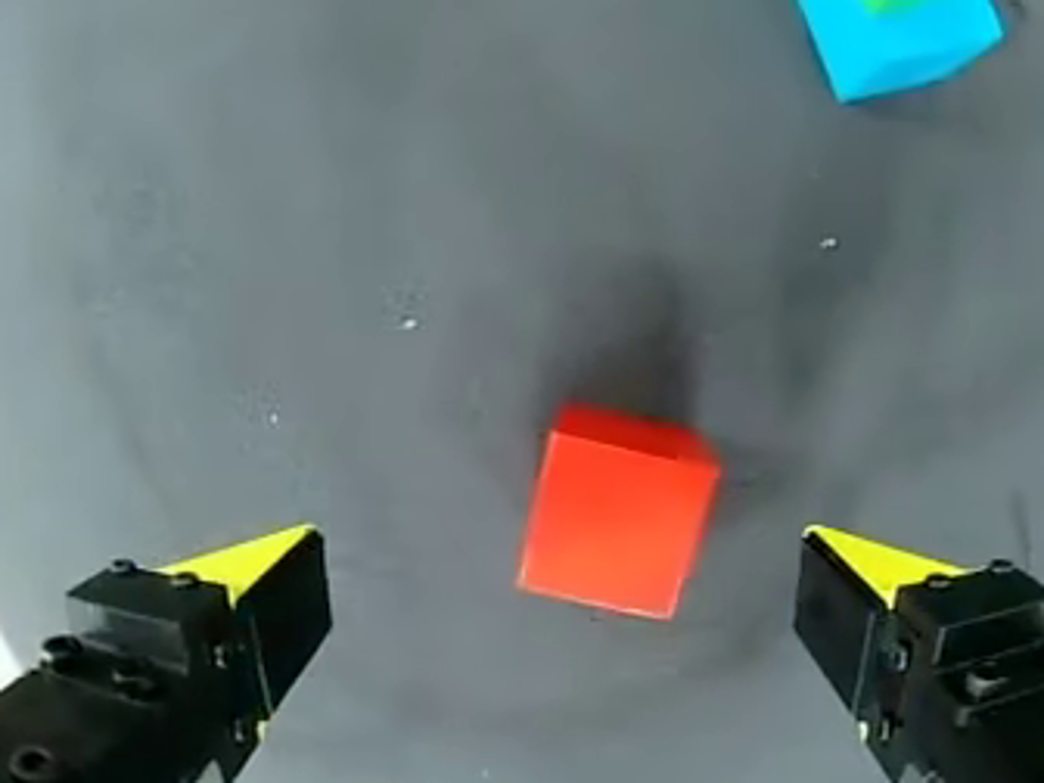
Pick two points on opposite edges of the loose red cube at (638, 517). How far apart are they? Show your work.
Real size ≈ 3.0 cm
Opposite edges: (532, 494), (702, 532)
Size in pixels = √((702 − 532)² + (532 − 494)²) = 174 px
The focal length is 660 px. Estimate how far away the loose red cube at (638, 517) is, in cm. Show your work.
Distance from the camera = focal length × real size ÷ size in pixels = 660 × 3.0 ÷ 174 = 11.4 cm
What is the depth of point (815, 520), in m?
0.136
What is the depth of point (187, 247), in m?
0.143
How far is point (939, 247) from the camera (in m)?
0.133
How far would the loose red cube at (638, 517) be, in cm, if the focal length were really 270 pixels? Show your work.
Distance from the camera = focal length × real size ÷ size in pixels = 270 × 3.0 ÷ 174 = 4.7 cm
